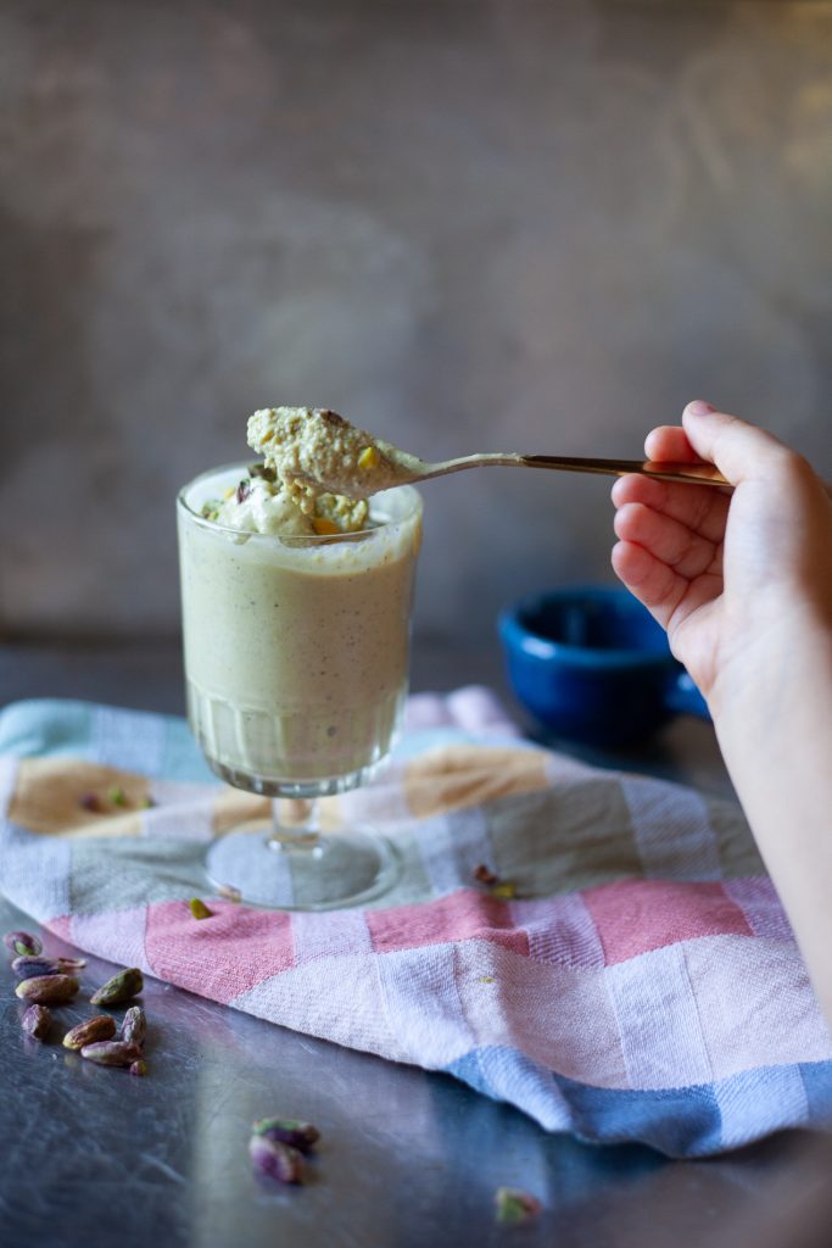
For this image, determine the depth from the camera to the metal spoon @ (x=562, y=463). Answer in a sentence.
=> The metal spoon @ (x=562, y=463) appears at a camera distance of 0.625 meters.
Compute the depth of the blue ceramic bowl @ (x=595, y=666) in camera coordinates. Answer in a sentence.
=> In this image, the depth of the blue ceramic bowl @ (x=595, y=666) is roughly 0.779 meters.
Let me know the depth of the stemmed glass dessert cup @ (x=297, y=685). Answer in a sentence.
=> The camera's distance to the stemmed glass dessert cup @ (x=297, y=685) comes out to 0.647 meters.
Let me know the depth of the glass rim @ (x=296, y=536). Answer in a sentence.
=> The glass rim @ (x=296, y=536) lies at roughly 0.627 meters from the camera.
